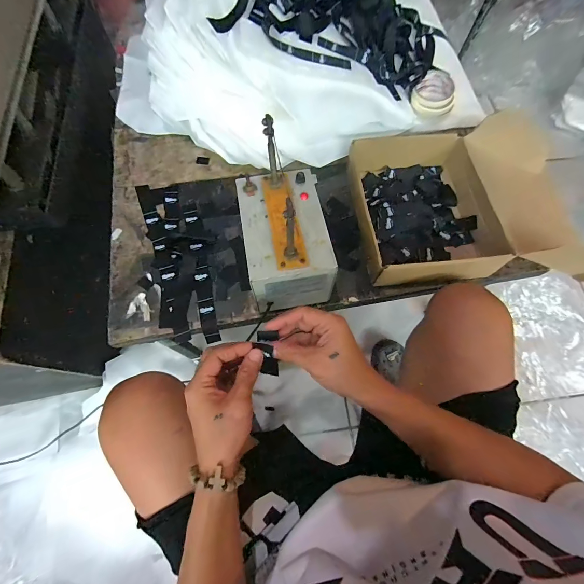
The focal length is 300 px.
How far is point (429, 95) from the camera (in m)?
0.613
